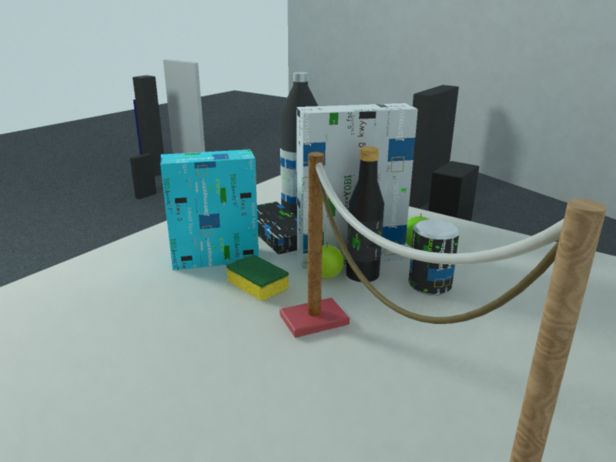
The depth of the box at (210, 207) is 916 millimetres.
The depth of the can at (433, 242) is 831 millimetres.
The depth of the bottle at (368, 215) is 860 millimetres.
The depth of the sponge at (258, 277) is 860 millimetres.
The depth of pixel (352, 122) is 862 millimetres.
The depth of pixel (525, 396) is 383 millimetres.
